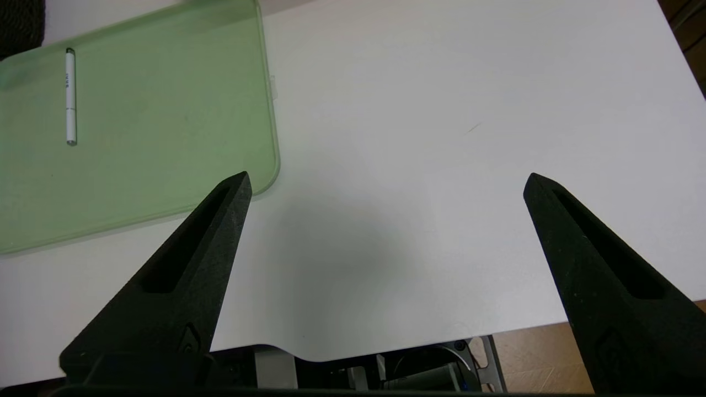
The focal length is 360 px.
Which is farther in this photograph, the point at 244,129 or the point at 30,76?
the point at 30,76

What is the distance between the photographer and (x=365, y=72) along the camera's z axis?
1.270 ft

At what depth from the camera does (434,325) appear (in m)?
0.320

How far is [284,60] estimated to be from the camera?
0.408 m

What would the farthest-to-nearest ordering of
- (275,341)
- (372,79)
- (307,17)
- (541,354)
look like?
(541,354) > (307,17) > (372,79) > (275,341)

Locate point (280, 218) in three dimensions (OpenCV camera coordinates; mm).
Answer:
(-77, 18, 367)

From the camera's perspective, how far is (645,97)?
331mm

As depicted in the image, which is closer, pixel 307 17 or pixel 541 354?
pixel 307 17

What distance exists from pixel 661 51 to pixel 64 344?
0.672m

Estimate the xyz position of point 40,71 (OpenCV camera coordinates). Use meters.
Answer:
(-0.413, -0.169, 0.465)

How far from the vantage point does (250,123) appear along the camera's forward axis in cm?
39.6

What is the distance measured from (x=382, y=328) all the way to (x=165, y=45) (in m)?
0.420

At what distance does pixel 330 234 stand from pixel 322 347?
10.6 centimetres

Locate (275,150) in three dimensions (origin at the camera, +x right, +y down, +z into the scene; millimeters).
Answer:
(-86, -54, 384)

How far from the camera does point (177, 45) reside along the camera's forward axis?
17.23 inches

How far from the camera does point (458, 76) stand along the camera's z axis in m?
0.368

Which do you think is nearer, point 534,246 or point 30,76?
point 534,246

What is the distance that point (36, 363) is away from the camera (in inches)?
14.89

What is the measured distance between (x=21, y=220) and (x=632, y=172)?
25.75 inches

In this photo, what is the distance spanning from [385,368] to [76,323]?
331 mm

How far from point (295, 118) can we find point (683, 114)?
0.369m

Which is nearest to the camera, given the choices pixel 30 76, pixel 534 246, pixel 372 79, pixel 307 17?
pixel 534 246

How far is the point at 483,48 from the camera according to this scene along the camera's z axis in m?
0.370
